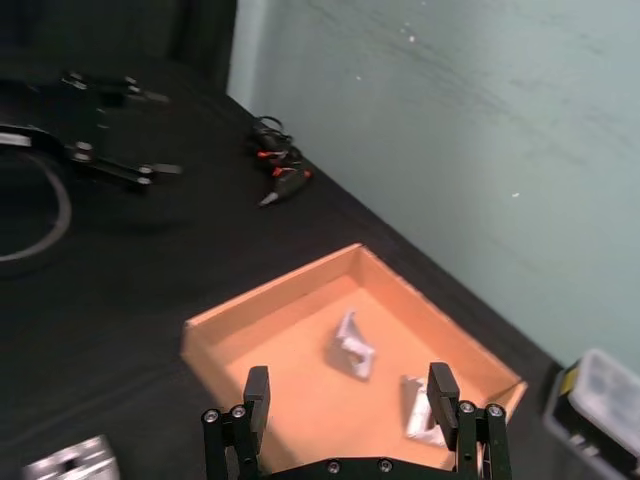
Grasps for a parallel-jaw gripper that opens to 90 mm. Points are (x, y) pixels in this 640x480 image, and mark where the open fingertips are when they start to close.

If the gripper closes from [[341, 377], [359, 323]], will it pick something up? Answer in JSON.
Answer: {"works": true}

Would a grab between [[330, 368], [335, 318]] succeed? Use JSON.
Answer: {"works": true}

